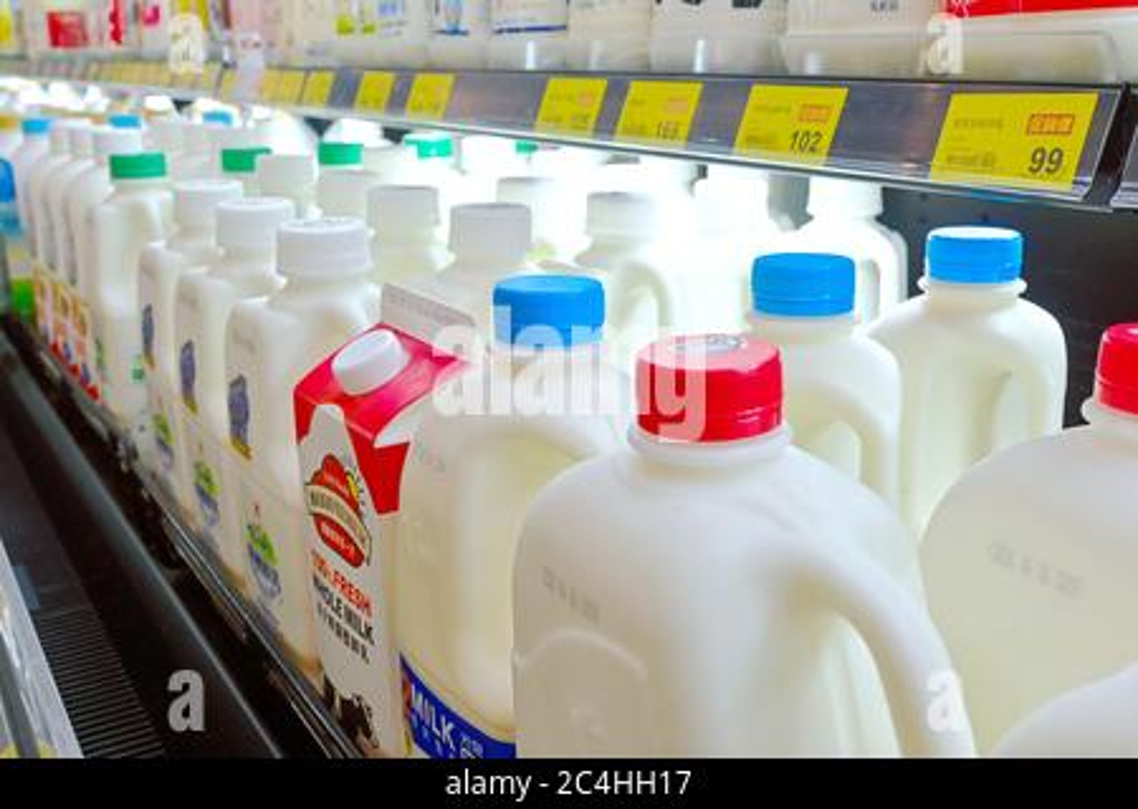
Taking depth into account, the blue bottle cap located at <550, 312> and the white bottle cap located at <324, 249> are 249 millimetres apart.
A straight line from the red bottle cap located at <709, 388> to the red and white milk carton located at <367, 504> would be 256 millimetres long.
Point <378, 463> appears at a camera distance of 807 millimetres.
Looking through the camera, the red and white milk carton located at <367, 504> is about 822 millimetres away.
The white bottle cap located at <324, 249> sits 936 millimetres from the camera.
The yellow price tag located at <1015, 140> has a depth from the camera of 674 millimetres.
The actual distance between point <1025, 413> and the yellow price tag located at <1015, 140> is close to 141 millimetres.
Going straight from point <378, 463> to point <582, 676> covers 205 millimetres.
